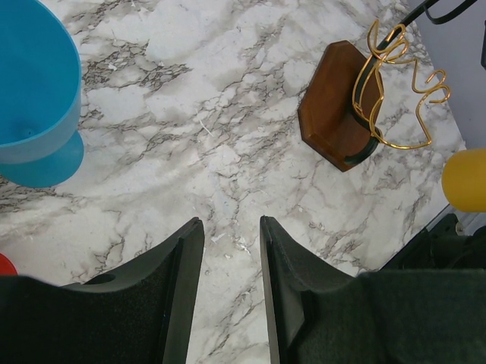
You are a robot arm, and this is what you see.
Question: The gripper needs to line up with the red bowl at (9, 267); what side-to-side move does that take?
Answer: Left 8 inches.

Question: Side of the blue cup at (41, 143) with respect to the end effector: left or right?
Answer: Left.

Question: What's the z-distance of the blue cup at (41, 143) from the camera?
Answer: Approximately 6 inches.

